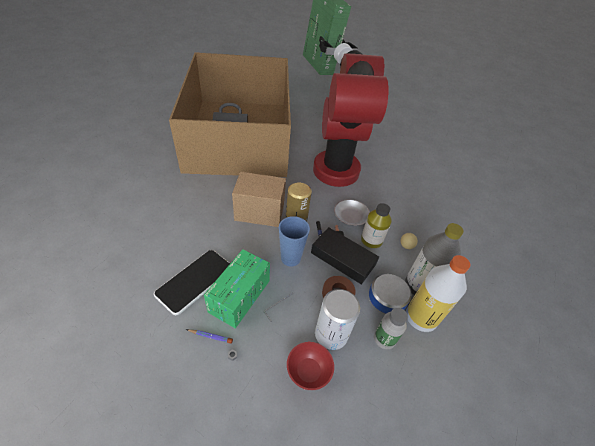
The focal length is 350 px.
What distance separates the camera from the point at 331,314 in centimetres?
58.9

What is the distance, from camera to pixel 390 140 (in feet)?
3.850

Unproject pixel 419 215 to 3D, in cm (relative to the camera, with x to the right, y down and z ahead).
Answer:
(32.9, -1.9, 94.1)

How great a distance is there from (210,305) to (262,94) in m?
0.833

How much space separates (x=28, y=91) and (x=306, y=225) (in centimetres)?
115.1

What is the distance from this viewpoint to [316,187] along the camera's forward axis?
985mm

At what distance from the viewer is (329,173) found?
0.977 metres

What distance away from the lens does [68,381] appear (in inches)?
23.61

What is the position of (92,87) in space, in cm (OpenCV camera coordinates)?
(-73.7, -48.8, 125.3)

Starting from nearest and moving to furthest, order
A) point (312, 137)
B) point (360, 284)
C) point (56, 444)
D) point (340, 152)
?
point (56, 444), point (360, 284), point (340, 152), point (312, 137)

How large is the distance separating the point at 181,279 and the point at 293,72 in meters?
1.062

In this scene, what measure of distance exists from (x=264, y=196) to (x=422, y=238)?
414mm

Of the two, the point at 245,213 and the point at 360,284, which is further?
the point at 245,213

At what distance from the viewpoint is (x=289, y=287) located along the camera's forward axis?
2.494 ft

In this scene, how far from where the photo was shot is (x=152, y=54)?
146.7 centimetres

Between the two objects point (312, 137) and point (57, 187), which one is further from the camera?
point (312, 137)

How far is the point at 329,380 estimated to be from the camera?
1.987ft

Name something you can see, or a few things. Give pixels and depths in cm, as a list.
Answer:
- pencil (211, 336): 66.4 cm
- can (389, 293): 72.9 cm
- cup (292, 245): 72.8 cm
- box (326, 27): 119.1 cm
